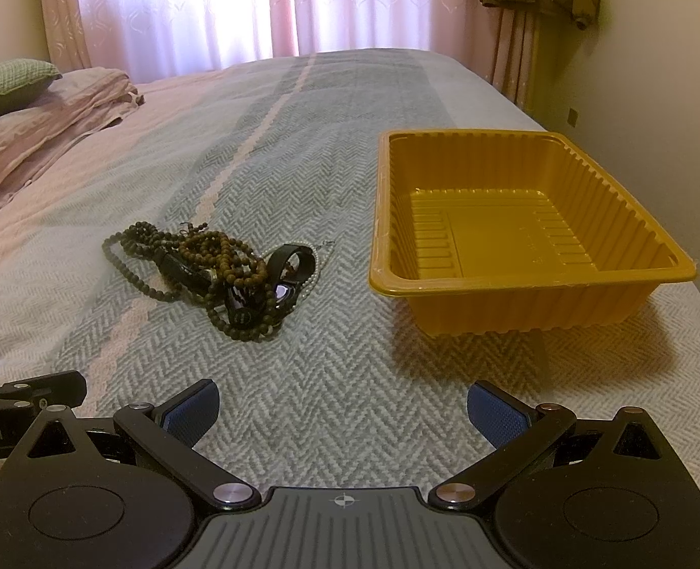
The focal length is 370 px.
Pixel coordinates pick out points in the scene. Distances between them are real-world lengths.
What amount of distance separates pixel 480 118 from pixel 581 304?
50.9cm

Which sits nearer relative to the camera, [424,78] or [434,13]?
[424,78]

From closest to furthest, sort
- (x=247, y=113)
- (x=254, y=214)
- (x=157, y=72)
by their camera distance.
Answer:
(x=254, y=214) → (x=247, y=113) → (x=157, y=72)

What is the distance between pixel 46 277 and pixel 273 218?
0.266 metres

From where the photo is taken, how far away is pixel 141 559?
0.037 meters

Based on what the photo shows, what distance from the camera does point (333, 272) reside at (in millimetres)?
310

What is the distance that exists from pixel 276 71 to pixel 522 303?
1123 mm

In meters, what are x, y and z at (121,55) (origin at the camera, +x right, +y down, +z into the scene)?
(-1.344, -1.396, 1.672)

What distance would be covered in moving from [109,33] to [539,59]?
2.455 metres

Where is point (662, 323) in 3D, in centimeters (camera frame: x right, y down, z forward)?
(27.1, 2.9, 24.7)

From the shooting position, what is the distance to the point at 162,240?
349 millimetres

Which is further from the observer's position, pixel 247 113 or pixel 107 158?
pixel 247 113

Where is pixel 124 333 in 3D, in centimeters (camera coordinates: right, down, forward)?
(-17.8, 3.7, 26.2)

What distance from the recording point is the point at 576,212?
31.6 centimetres

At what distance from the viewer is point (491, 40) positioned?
5.306 feet

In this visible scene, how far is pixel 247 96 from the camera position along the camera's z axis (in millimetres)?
827

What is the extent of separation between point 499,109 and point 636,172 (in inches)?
42.43

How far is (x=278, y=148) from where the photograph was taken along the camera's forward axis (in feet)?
1.764

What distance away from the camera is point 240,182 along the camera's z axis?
46.2cm

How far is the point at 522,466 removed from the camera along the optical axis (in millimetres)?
63

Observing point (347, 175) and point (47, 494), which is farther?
point (347, 175)

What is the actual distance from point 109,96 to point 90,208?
27.38 inches

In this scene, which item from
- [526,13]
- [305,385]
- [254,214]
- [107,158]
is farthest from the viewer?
[526,13]
